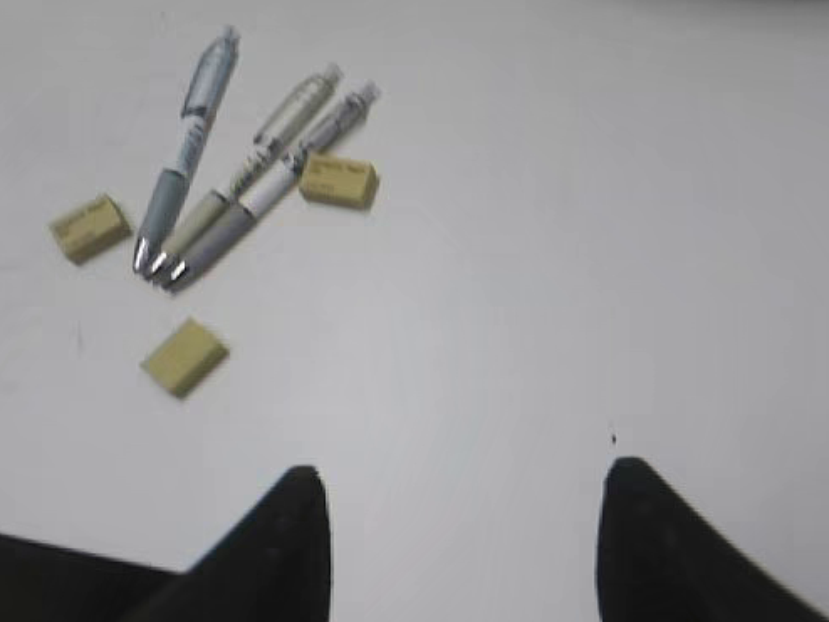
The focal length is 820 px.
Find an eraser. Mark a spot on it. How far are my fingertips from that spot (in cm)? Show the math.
Where the fingertips would meet: at (467, 529), depth ~ 12.1 cm
Eraser: at (190, 352), depth ~ 36.1 cm
Forward = object depth - fingertip depth = 36.1 - 12.1 = 24.0 cm
Right of the fingertips ~ -12.3 cm
Down from the fingertips ~ -2.7 cm
Total distance = sqrt(forward**2 + right**2 + down**2) = sqrt(24.0**2 + (-12.3)**2 + (-2.7)**2) = 27.1 cm
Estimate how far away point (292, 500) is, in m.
0.103
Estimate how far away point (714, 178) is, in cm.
38.3
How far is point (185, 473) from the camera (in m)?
0.355
